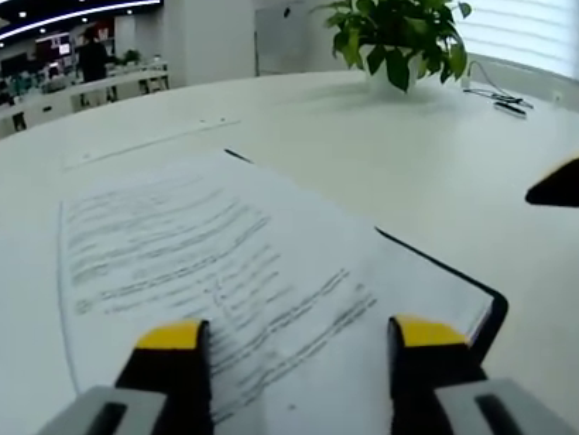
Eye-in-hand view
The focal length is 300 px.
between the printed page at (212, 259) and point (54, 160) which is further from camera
point (54, 160)
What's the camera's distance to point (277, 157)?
It's 318 millimeters away.
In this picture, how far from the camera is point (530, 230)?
Somewhere near 183 millimeters.
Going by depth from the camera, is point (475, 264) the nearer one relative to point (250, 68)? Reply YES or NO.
YES
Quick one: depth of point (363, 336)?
117 millimeters, roughly.
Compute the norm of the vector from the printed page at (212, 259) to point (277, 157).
I get 180 millimeters.
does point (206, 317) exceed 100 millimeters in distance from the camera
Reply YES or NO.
YES
